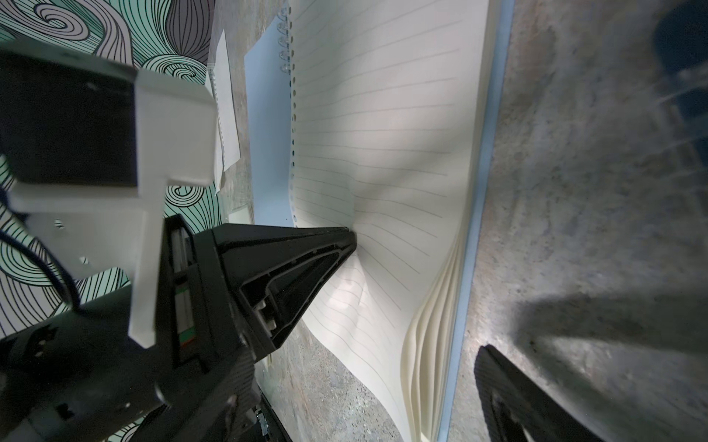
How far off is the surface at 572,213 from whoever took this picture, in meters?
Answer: 0.080
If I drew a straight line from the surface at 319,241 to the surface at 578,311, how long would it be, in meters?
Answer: 0.123
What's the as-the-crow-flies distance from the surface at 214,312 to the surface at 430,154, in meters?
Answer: 0.120
